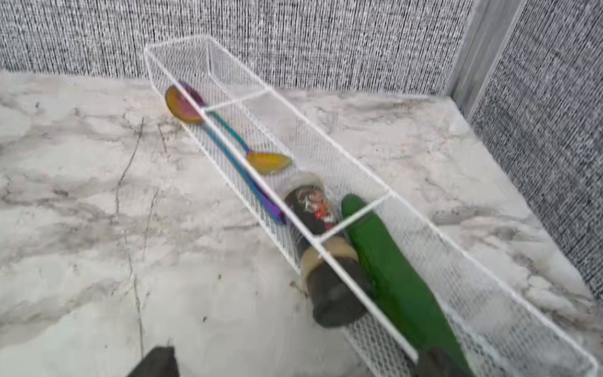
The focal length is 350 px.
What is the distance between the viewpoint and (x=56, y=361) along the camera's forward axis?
0.688 feet

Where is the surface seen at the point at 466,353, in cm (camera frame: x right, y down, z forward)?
(11.1, 10.3, 24.3)

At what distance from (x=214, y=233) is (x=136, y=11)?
0.30 m

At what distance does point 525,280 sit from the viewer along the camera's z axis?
0.29 meters

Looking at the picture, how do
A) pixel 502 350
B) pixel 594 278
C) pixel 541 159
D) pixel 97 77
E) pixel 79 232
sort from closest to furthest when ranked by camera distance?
pixel 502 350
pixel 79 232
pixel 594 278
pixel 541 159
pixel 97 77

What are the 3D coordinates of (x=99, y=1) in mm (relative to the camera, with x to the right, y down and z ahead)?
(-246, -212, 411)

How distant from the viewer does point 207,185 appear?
324 mm

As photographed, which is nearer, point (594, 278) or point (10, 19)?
point (594, 278)

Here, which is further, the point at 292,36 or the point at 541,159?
the point at 292,36

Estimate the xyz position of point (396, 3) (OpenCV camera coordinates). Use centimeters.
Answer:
(12.3, -22.5, 44.6)

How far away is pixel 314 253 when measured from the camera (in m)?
0.23

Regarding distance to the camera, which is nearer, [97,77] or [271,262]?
[271,262]

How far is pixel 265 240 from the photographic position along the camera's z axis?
11.30 inches

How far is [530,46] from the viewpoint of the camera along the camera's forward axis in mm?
415

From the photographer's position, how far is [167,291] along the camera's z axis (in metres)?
0.25

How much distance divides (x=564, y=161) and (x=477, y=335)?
237 millimetres

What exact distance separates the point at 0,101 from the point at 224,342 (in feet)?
1.21

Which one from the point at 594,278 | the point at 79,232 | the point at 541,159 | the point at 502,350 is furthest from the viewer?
the point at 541,159

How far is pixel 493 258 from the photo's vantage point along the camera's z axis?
0.30 m

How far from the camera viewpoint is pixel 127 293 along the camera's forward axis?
9.58 inches

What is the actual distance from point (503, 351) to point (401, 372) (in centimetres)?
7.2

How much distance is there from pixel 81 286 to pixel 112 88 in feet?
0.86

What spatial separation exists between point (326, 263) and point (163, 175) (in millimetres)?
185
